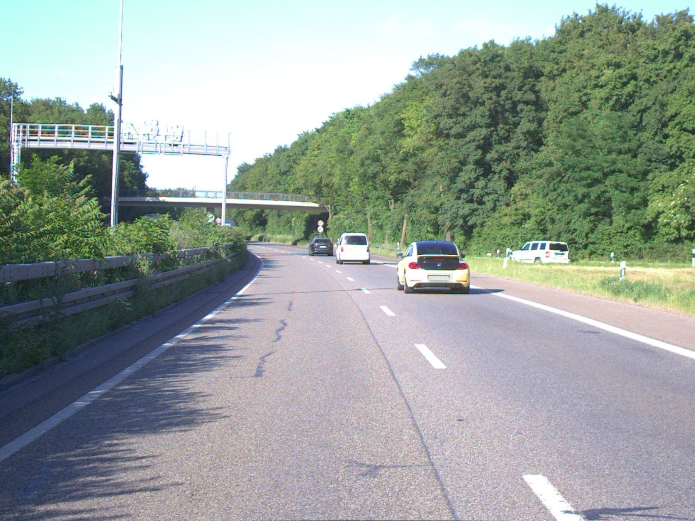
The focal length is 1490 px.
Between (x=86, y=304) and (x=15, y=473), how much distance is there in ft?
37.6

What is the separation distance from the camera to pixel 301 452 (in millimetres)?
10673

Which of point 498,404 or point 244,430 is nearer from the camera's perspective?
point 244,430

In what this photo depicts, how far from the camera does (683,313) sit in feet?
101

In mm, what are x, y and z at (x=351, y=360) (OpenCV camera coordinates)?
(55, 1255, 18857)

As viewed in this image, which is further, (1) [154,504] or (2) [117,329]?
(2) [117,329]

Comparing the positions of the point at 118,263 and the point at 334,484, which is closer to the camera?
the point at 334,484

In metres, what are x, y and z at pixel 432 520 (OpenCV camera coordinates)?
(0.47, 1.42, 8.17)

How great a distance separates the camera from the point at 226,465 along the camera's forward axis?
1012cm

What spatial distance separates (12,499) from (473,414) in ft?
17.0

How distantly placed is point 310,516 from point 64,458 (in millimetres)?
2638

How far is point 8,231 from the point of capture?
60.6 feet

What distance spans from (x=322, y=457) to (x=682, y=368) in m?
8.89

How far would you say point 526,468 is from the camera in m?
10.0

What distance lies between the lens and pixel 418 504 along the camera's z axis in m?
8.71

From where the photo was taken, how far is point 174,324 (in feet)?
84.2

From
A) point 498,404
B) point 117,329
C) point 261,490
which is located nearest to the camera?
point 261,490

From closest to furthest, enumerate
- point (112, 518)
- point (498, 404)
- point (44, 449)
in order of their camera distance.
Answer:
point (112, 518) → point (44, 449) → point (498, 404)

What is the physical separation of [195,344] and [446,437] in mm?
10076

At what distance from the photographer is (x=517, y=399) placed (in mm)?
14283

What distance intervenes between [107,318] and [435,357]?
5.04 m

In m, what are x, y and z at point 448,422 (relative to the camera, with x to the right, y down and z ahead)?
(0.85, 1.35, 12.50)

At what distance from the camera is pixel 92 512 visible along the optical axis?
8307 millimetres
